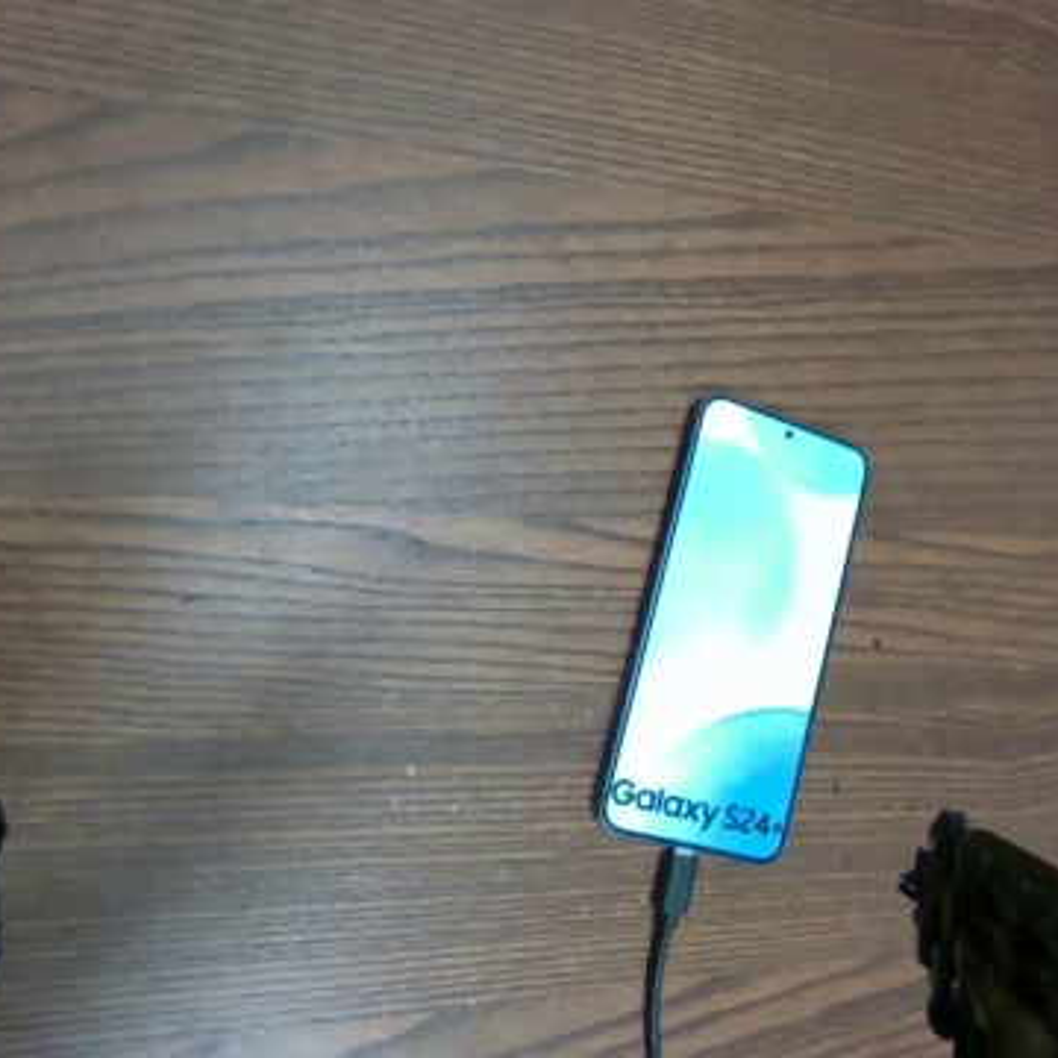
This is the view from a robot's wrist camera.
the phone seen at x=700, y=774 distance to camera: 33 centimeters.
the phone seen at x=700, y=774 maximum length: 16 centimeters.
